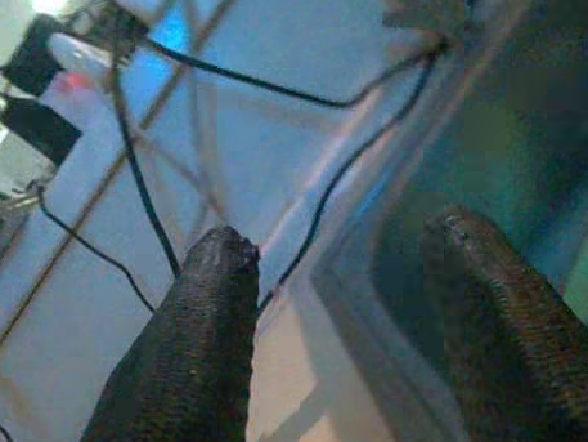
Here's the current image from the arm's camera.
- Which is nearest the camera out of pixel (218, 25) and pixel (346, 298)?
- Pixel (346, 298).
- Range to pixel (113, 204)? A rough figure will do.
- 48 cm.
- For this image, determine the depth of pixel (211, 376). A rough figure will do.
- 7 cm.
- Give me the range from the camera to pixel (287, 315). A rough figure will do.
- 46 cm.
- Report the depth value at pixel (396, 160). A rough figure will do.
- 44 cm.
- Tell me the distance between the camera and pixel (107, 397). A rough figure will do.
- 7 cm.
- How far would I have to move to get from pixel (211, 376) to pixel (396, 160) in a straight line? A rough figure will do.
- 40 cm.
